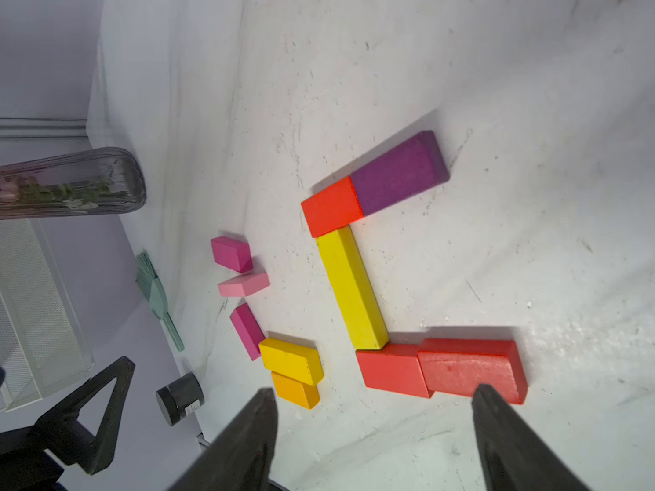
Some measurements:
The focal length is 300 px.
1. How far from the camera would you say the red block at pixel [461, 363] is?
17.9 cm
2. Next: overall length of the long yellow block at pixel [338, 246].
8.9 cm
3. Which is at less depth: the dark purple block at pixel [402, 172] or the shorter yellow block at pixel [291, 359]?
the dark purple block
